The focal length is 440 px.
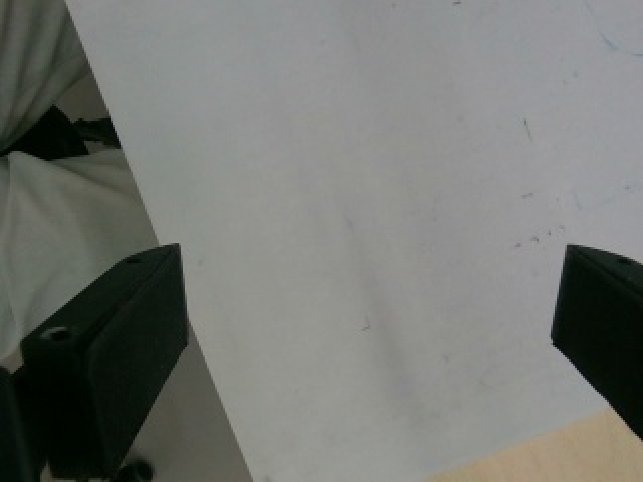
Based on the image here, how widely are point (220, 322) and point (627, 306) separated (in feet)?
0.76

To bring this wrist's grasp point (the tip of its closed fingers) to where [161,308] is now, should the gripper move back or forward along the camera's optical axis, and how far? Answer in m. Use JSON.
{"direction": "back", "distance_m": 0.028}

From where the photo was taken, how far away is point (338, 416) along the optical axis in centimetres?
26.9

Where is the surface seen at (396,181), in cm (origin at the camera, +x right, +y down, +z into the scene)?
(4.6, -3.6, 26.8)

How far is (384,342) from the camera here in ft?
0.88

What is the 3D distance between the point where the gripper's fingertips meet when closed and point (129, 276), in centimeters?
5.6

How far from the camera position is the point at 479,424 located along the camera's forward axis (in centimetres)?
26.8

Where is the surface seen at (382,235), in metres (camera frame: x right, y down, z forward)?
(0.038, -0.003, 0.268)

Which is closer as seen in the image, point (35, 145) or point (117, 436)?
point (117, 436)

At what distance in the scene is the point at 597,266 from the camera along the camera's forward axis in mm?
83

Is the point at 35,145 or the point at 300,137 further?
the point at 35,145

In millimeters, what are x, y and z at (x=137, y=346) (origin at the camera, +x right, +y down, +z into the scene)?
(-31, 18, 75)

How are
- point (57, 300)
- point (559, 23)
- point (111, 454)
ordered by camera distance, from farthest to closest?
1. point (57, 300)
2. point (559, 23)
3. point (111, 454)

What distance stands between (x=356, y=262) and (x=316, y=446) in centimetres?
11.7

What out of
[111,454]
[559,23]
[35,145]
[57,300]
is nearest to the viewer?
[111,454]

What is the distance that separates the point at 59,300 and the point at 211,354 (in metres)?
0.22

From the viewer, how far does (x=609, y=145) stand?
10.48 inches

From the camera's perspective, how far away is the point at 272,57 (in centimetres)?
26.8

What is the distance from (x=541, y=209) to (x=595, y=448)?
155 millimetres

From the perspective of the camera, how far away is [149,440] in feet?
3.03

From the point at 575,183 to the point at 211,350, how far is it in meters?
0.25

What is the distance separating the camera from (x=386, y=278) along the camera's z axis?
0.881ft

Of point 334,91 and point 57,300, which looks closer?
point 334,91

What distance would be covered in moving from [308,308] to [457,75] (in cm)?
17.0

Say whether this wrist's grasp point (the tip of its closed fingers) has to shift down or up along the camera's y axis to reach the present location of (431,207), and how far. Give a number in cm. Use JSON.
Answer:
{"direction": "up", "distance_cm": 2.7}

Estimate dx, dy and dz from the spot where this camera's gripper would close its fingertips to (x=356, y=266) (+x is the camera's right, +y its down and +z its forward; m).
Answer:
(0.011, 0.009, 0.156)

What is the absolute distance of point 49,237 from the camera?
0.39m
